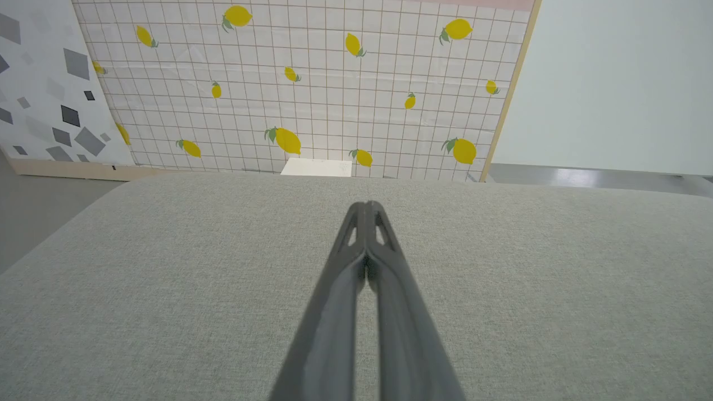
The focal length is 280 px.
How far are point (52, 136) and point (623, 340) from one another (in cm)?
156.9

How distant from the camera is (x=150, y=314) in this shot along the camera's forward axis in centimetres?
23.1

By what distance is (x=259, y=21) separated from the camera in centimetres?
72.7

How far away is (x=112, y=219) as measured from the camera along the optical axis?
0.35 metres

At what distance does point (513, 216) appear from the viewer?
36.3 cm

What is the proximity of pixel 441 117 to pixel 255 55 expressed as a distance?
0.59 m

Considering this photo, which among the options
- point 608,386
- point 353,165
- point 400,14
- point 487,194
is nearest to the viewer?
point 608,386

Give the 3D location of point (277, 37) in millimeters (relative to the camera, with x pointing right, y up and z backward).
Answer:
(-222, 458, -750)

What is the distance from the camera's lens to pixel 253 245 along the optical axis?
0.990 feet

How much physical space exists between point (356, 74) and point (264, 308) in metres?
0.74

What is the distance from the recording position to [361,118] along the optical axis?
0.88 meters

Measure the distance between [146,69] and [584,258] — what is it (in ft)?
3.69

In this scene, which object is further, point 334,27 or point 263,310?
point 334,27

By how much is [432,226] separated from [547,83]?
3.190 feet

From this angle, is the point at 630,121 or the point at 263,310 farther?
the point at 630,121

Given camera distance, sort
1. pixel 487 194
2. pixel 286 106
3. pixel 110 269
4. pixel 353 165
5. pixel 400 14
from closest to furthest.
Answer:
pixel 110 269
pixel 487 194
pixel 400 14
pixel 286 106
pixel 353 165

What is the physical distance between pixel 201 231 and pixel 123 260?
0.08 m

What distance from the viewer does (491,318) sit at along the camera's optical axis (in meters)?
0.24

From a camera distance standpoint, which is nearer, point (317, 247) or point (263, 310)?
point (263, 310)

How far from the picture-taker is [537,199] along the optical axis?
402 millimetres

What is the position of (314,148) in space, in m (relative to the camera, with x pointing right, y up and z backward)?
(-0.145, 0.181, -0.945)

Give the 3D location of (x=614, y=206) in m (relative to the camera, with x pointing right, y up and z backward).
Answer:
(0.385, -0.009, -0.400)

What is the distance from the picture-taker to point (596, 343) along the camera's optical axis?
222 millimetres
